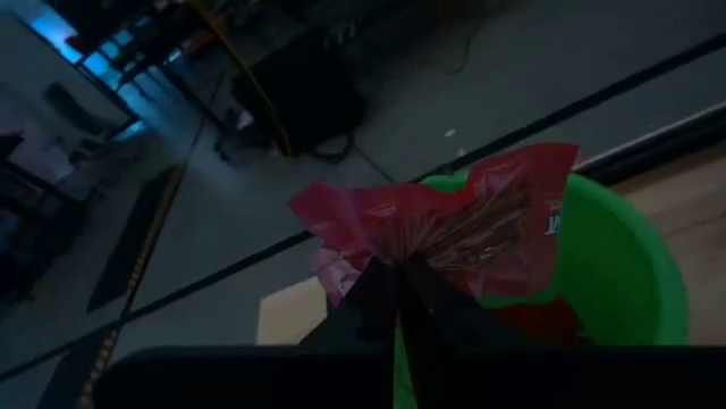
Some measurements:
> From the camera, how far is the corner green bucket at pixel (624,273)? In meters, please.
Approximately 0.194 meters.
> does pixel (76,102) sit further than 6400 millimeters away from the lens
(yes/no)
No.
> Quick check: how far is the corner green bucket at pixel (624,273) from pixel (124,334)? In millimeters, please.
Approximately 2508 millimeters.
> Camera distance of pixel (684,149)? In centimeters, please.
Approximately 32.6 centimeters.
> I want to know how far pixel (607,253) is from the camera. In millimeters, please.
Approximately 206 millimeters.
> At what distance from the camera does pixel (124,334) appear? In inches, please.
Approximately 81.6 inches.
